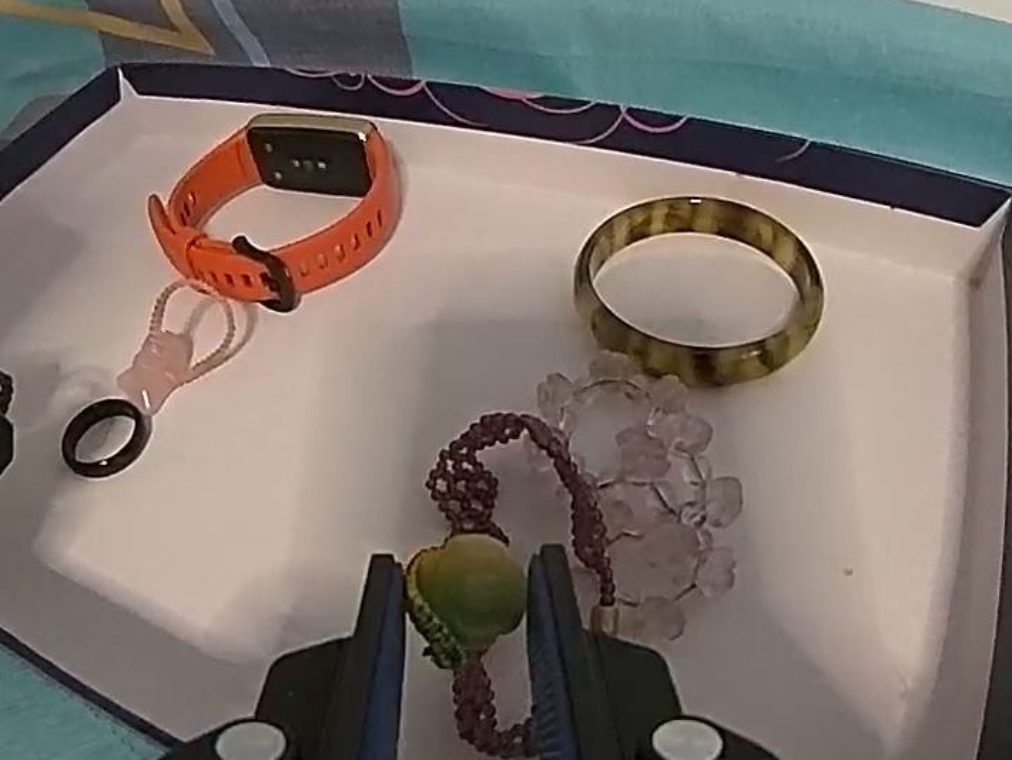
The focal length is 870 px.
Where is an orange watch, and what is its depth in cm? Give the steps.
Location: (322, 154)
Edges: (186, 278), (384, 138)
Apparent span = sqrt((384 - 186)^2 + (278 - 138)^2) = 242 px
Real span: about 6.7 cm
Distance from the camera = focal length * real span / apparent span = 870 * 6.7 / 242 = 24.1 cm
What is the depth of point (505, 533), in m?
0.171
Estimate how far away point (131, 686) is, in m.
0.157
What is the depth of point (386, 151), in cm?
24.0
